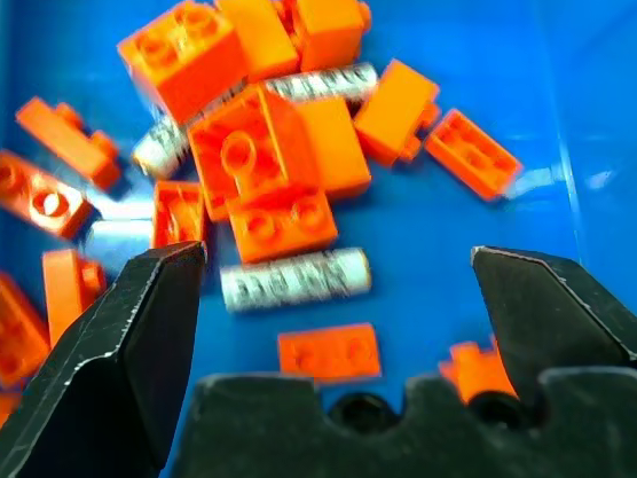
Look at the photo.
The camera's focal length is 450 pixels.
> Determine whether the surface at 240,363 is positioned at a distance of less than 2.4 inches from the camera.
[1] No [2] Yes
[1]
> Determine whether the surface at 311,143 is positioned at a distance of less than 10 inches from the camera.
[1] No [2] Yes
[2]
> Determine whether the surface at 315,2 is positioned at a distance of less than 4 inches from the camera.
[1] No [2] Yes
[1]
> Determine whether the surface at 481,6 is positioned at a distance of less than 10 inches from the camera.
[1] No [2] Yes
[2]
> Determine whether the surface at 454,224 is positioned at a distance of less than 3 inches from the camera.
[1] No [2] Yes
[1]
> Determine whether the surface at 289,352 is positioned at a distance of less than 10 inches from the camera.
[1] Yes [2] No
[1]
